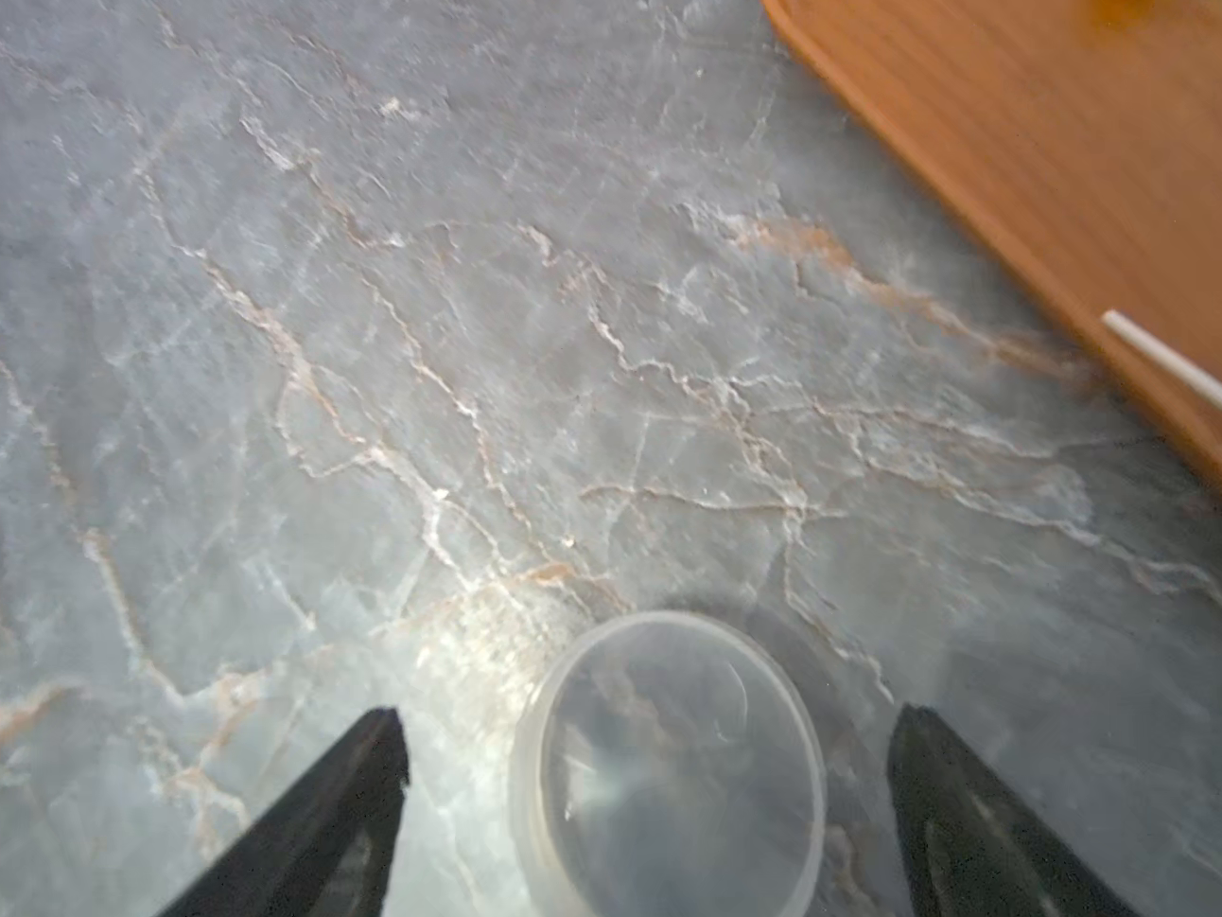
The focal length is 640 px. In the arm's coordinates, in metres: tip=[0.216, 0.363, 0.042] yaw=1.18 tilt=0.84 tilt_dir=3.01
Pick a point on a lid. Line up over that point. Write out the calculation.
Lid: pixel (672, 790)
Where the gripper would land: (684, 728)
Offset right in the image ~ -0.003 m
Offset up in the image ~ -0.010 m
Image right, in the arm's axes = (cos(yaw), sin(yaw)) = (cos(1.18), sin(1.18)) = (0.381, 0.925)
Image up, in the arm's axes = (-sin(yaw), cos(yaw)) = (-0.925, 0.381)
Move = offset right * image right + offset up * image up = -0.003 * (0.381, 0.925) + (-0.010) * (-0.925, 0.381) = (0.008, -0.007) m
New position = tip + move = (0.216, 0.363) + (0.008, -0.007) = (0.224, 0.356) m
Distance to move = sqrt(0.008**2 + (-0.007)**2) = 0.011 m
Lined up before moving (within 0.02 m)? 0.011 < 0.02, so yes
